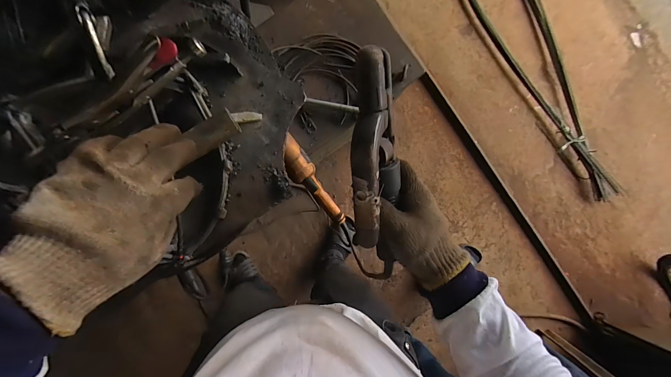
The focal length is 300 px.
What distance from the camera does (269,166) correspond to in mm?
387

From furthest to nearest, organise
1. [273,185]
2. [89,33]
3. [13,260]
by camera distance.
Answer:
1. [273,185]
2. [89,33]
3. [13,260]

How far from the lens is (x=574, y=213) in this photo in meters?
1.23

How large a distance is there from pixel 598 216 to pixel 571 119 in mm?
426

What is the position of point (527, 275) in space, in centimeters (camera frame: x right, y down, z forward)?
(79.2, 36.1, 123.0)

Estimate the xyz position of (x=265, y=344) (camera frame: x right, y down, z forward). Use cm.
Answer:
(-6.3, 14.1, 26.9)

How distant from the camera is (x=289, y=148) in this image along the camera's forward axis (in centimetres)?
64.9

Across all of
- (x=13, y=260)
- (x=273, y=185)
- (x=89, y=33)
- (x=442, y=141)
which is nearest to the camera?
(x=13, y=260)

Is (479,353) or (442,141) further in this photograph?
(442,141)

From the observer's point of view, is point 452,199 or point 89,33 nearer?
point 89,33

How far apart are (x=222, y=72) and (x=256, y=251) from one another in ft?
2.99

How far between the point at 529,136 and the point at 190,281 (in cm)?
134.3

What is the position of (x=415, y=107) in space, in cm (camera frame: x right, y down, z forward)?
(31.8, -32.3, 119.1)

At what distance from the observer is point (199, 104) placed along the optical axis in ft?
1.20

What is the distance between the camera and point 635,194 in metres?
1.27

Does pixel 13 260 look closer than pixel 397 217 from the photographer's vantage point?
Yes

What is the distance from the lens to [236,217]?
382 millimetres

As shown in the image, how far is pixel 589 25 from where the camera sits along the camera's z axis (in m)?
1.28

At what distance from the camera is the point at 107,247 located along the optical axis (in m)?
0.22

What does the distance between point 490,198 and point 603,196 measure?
46.5 cm

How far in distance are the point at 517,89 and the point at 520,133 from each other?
179 mm

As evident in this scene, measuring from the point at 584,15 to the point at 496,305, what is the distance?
1561mm

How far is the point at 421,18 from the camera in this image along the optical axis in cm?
120.2
